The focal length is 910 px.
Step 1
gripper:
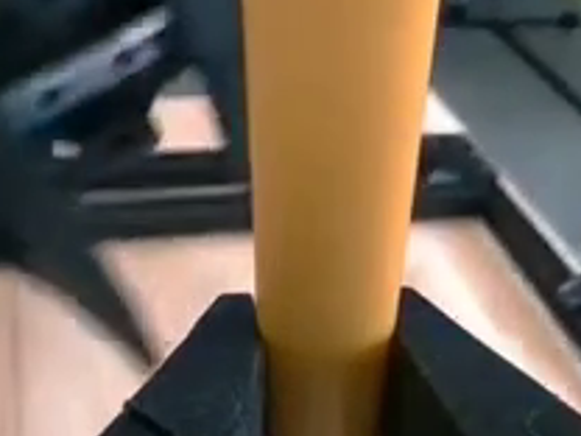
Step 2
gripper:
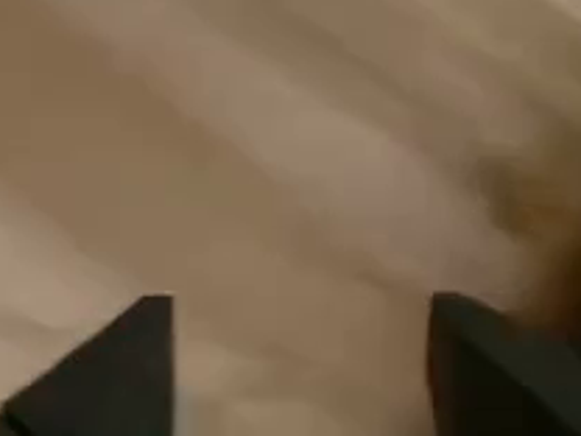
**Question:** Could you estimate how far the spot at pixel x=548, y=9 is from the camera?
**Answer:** 16 cm

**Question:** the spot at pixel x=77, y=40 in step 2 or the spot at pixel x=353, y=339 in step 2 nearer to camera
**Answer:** the spot at pixel x=77, y=40 in step 2

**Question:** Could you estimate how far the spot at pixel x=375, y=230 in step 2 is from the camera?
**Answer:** 17 cm

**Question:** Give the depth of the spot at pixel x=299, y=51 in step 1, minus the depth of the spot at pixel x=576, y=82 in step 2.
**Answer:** -10 cm

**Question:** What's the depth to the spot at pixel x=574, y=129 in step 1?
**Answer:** 255 cm

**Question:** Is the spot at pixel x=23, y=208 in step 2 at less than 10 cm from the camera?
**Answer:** nope

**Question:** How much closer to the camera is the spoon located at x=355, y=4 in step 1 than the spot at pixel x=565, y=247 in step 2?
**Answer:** 11 cm

